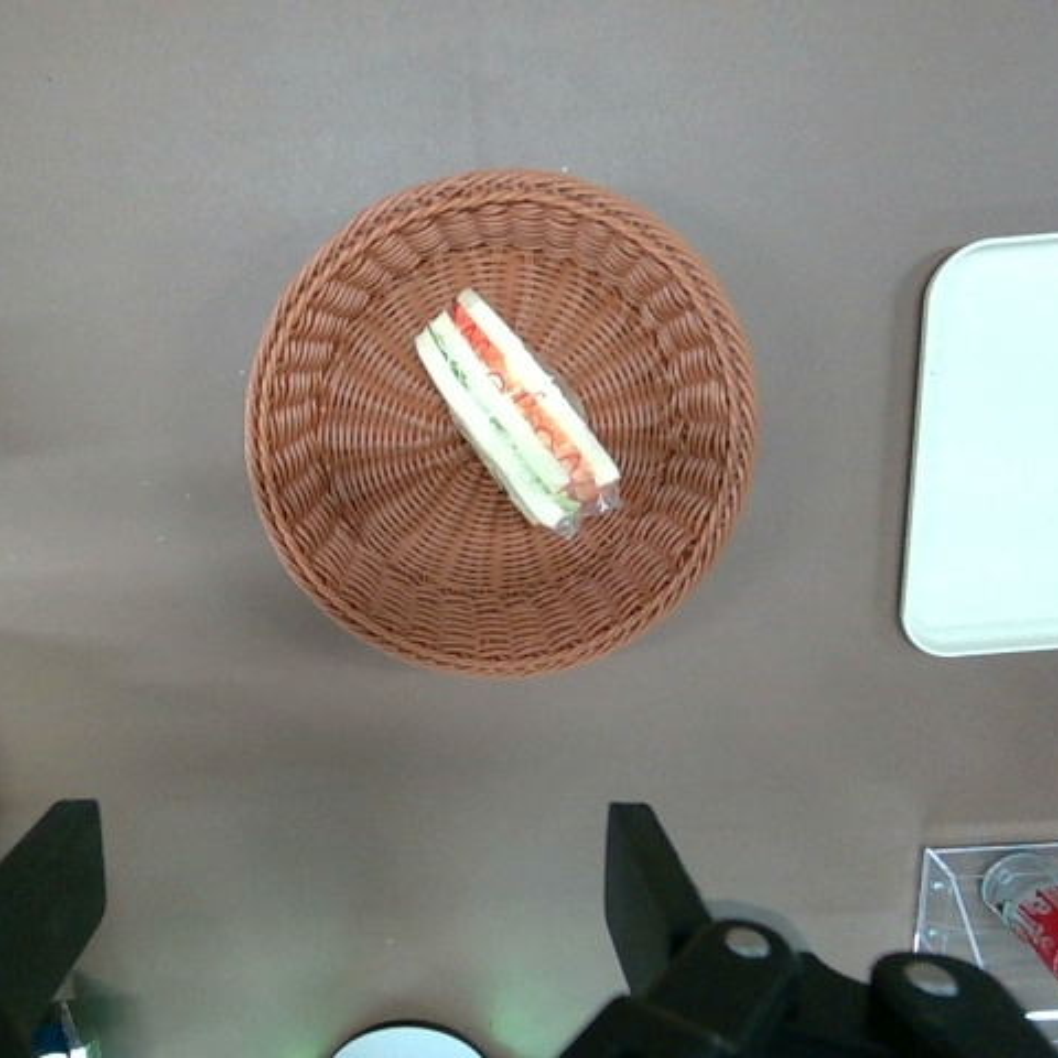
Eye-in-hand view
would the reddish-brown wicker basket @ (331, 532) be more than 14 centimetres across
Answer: Yes
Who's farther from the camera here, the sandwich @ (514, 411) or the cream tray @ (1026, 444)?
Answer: cream tray
